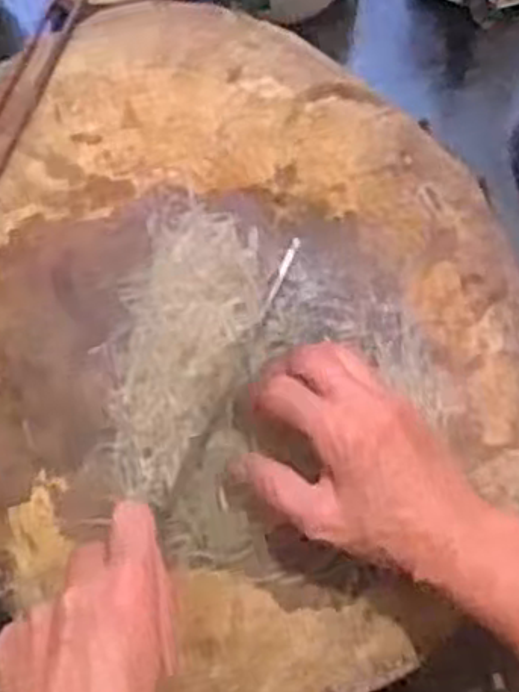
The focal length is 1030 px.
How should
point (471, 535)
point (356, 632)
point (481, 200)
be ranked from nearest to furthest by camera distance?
1. point (471, 535)
2. point (356, 632)
3. point (481, 200)

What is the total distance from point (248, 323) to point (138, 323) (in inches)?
2.58

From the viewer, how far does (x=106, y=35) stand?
640mm

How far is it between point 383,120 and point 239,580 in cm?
29.4

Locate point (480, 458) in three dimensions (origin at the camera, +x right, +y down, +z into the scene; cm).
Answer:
(12.8, 6.5, 59.8)

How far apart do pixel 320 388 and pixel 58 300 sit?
17.9cm

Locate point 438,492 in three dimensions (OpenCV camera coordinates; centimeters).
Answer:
(9.0, 7.4, 52.0)

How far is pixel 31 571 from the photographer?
57.2 centimetres

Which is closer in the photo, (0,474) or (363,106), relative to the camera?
(0,474)

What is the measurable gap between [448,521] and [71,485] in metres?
0.211

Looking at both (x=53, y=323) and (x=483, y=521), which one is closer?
(x=483, y=521)

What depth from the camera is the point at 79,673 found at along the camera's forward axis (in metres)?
0.436

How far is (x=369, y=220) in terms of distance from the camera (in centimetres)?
62.3

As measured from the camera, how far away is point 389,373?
59.9 cm

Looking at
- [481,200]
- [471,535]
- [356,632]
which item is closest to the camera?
[471,535]

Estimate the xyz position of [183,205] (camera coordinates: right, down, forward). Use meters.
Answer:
(-0.045, -0.084, 0.612)

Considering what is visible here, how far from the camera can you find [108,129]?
627 millimetres

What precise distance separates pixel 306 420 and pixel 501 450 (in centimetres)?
14.9

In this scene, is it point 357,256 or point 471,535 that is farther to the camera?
point 357,256

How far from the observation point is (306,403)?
1.671 ft

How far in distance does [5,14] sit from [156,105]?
0.541 ft

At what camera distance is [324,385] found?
52.5 cm

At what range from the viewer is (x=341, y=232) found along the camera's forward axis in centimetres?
61.9
